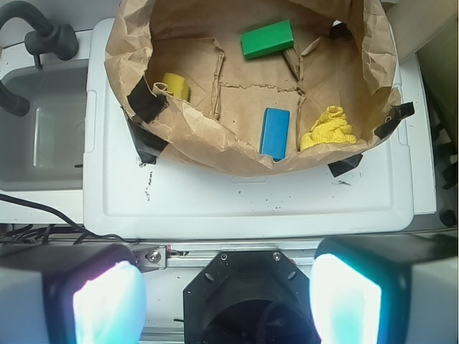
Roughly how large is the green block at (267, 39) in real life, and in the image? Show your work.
Real size ≈ 6.2 cm
Opposite edges: (242, 47), (292, 32)
Size in the image = √((292 − 242)² + (47 − 32)²) = 52 px
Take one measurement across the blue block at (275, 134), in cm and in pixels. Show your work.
Real size ≈ 3.1 cm
Opposite edges: (261, 133), (287, 136)
Size in the image = √((287 − 261)² + (136 − 133)²) = 26 px
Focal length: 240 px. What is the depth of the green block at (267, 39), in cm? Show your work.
Distance = focal length × real size ÷ size in the image = 240 × 6.2 ÷ 52 = 28.6 cm
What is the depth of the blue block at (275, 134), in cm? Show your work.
Distance = focal length × real size ÷ size in the image = 240 × 3.1 ÷ 26 = 28.6 cm
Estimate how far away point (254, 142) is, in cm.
30.0
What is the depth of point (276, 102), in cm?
30.4
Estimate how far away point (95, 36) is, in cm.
31.7
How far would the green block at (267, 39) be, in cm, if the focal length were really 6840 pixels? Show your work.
Distance = focal length × real size ÷ size in the image = 6840 × 6.2 ÷ 52 = 815.5 cm
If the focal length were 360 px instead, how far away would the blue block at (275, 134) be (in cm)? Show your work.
Distance = focal length × real size ÷ size in the image = 360 × 3.1 ÷ 26 = 42.9 cm
